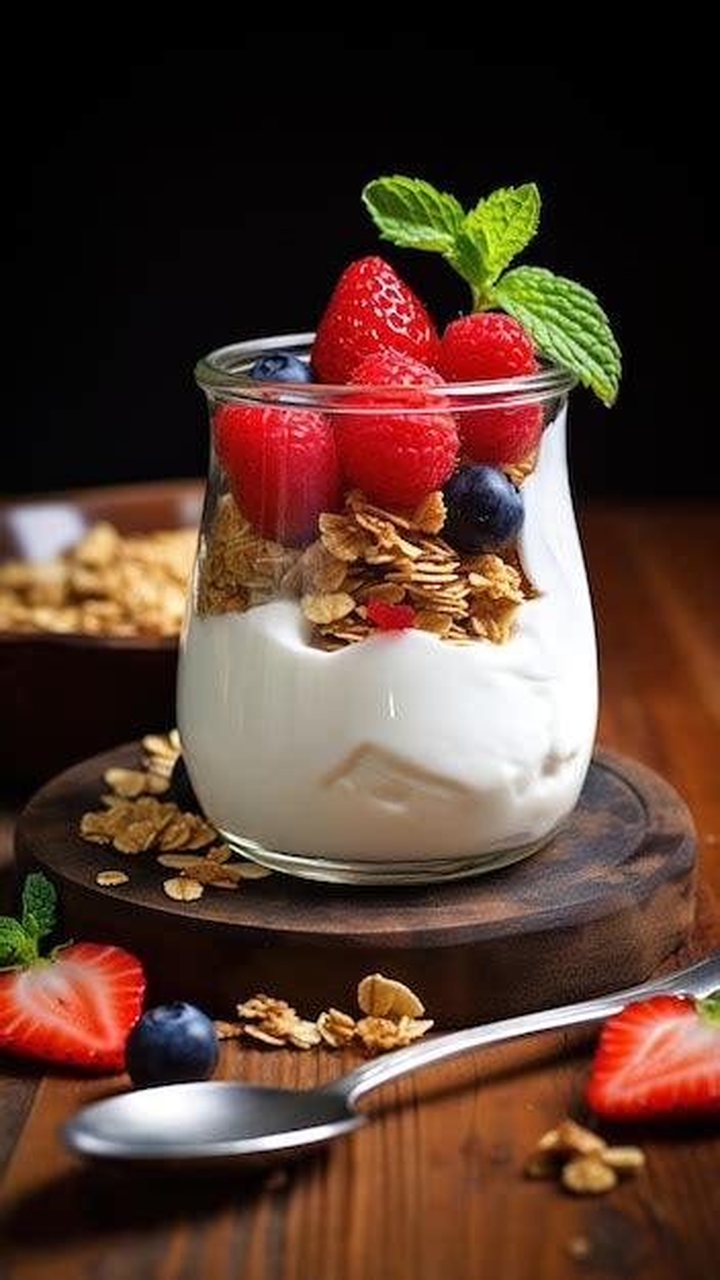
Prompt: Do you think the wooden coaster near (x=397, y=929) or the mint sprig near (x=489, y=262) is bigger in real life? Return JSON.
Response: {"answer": "wooden coaster"}

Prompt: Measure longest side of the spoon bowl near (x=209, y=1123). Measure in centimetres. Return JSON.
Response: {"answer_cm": 4.8}

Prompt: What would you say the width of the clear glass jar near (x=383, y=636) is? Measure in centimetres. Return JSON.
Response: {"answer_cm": 7.3}

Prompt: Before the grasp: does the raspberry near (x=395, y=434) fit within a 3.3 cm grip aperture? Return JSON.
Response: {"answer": true}

